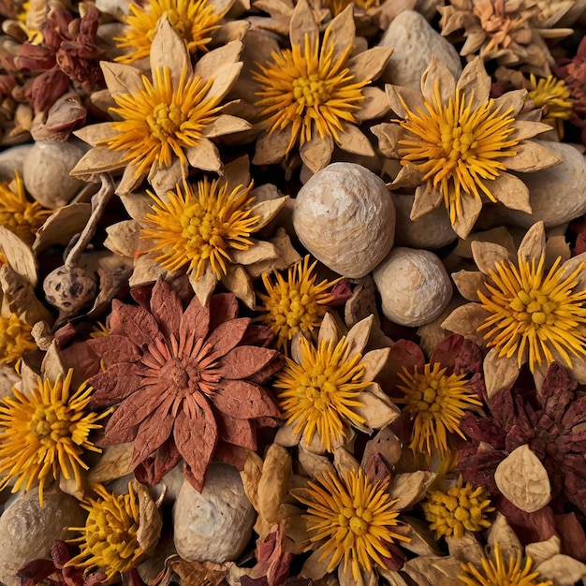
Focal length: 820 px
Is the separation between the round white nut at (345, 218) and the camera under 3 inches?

no

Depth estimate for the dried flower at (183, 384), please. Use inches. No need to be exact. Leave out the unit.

7

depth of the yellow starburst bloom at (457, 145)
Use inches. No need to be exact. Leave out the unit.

7

